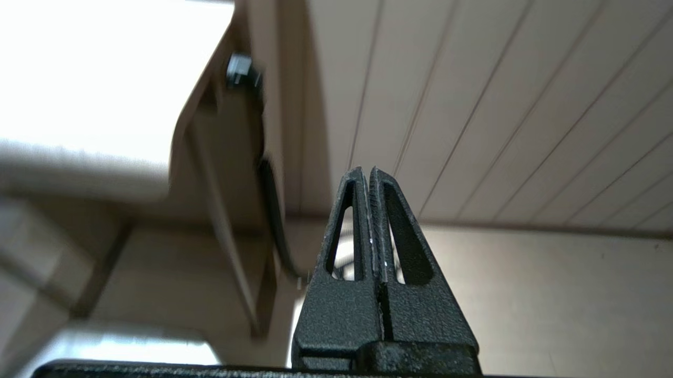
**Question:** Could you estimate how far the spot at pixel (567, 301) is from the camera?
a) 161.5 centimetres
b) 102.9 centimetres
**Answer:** b

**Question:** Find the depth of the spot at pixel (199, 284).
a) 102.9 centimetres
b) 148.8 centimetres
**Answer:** a

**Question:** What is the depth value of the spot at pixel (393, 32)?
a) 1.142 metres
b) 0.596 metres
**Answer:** b

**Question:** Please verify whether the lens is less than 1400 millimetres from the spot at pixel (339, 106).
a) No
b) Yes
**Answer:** b

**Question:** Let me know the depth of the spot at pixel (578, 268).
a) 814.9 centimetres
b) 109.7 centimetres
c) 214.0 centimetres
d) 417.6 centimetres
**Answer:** b

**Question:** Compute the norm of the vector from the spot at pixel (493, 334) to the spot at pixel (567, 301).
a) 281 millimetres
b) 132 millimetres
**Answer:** a

